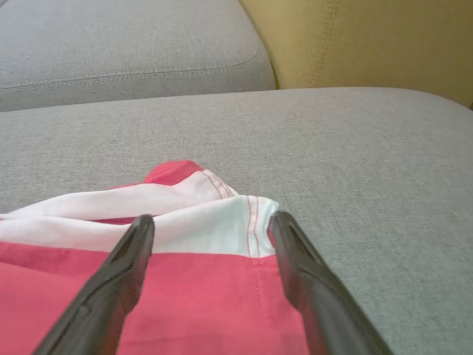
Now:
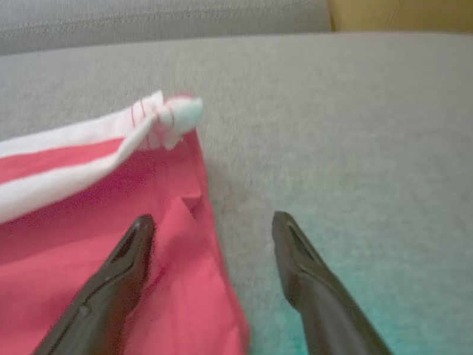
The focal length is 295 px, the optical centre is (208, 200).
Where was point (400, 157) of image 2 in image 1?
[287, 182]
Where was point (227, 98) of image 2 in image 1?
[175, 145]
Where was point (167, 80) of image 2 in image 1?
[132, 133]
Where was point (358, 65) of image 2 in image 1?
[270, 119]
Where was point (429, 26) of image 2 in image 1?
[345, 80]
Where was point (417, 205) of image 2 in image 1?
[292, 212]
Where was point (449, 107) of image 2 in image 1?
[328, 146]
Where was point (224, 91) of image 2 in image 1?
[173, 140]
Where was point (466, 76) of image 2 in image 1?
[347, 123]
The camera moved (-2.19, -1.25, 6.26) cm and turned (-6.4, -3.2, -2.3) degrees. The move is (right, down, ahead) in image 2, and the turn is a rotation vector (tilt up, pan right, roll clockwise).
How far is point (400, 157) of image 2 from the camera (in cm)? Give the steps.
Same point in image 1: (287, 182)
Lens distortion: small
With the camera's turn undone = (287, 182) rotated by (6.4, 3.2, 2.3) degrees = (307, 152)
Shift in x = 307 - 400 = -93 px
Pixels from centre = 307 - 208 = 99 px
Depth = (focal length * move right - pixels from centre * move ahead) / shift = (295 * (-2.19) - 99 * 6.26) / (-93) = (-646.05 - 619.74) / (-93) = -1265.79 / (-93) = 13.6 cm
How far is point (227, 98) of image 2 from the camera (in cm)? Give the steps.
Same point in image 1: (175, 145)
Lens distortion: small
With the camera's turn undone = (175, 145) rotated by (6.4, 3.2, 2.3) degrees = (194, 109)
Shift in x = 194 - 227 = -33 px
Pixels from centre = 194 - 208 = -14 px
Depth = (focal length * move right - pixels from centre * move ahead) / shift = (295 * (-2.19) - (-14) * 6.26) / (-33) = (-646.05 - (-87.64)) / (-33) = -558.41 / (-33) = 16.9 cm
